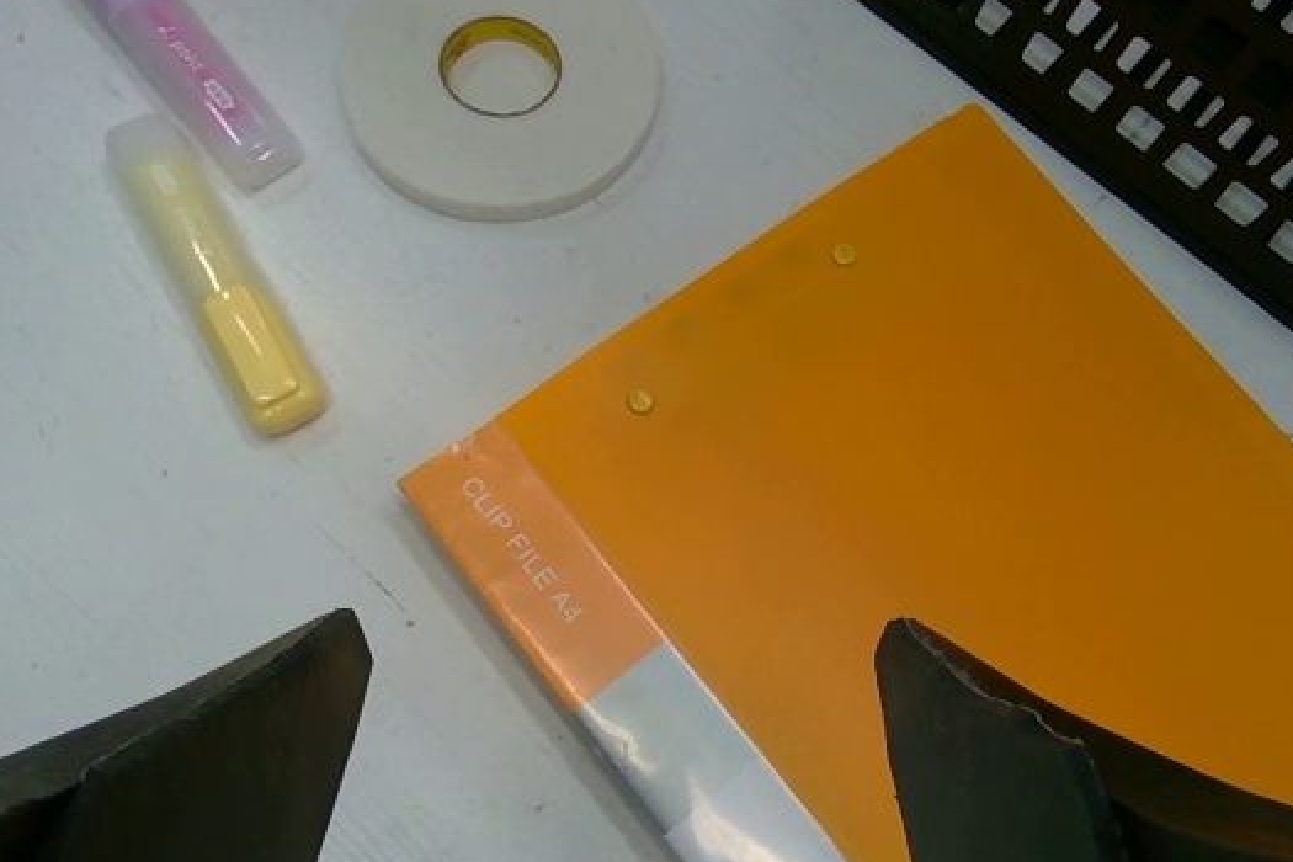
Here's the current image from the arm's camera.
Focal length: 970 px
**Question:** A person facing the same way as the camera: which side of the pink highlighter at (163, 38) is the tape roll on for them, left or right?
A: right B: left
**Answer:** A

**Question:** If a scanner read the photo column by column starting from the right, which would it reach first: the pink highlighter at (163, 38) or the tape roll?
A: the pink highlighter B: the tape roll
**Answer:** B

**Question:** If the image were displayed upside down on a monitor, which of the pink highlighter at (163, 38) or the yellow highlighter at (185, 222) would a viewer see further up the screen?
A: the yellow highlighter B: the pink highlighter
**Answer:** A

